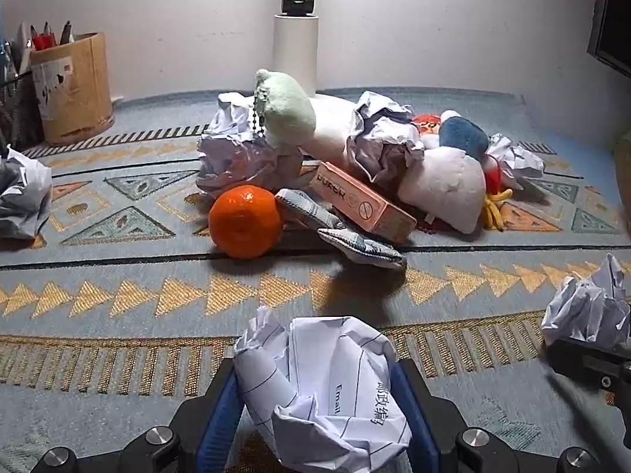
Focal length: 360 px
Question: For the rectangular carton located at 366,208, the stationary target, which direction must the orange located at 245,222 be moved horizontally in the image?
Answer: Right.

Question: Would a 1.6cm gap between the fingers be too small for the orange located at 245,222? (Y/N)
Answer: Y.

Question: I need to know whether the rectangular carton located at 366,208 is too wide for fingers that open to 1cm. Is it? (Y/N)
Answer: Y.

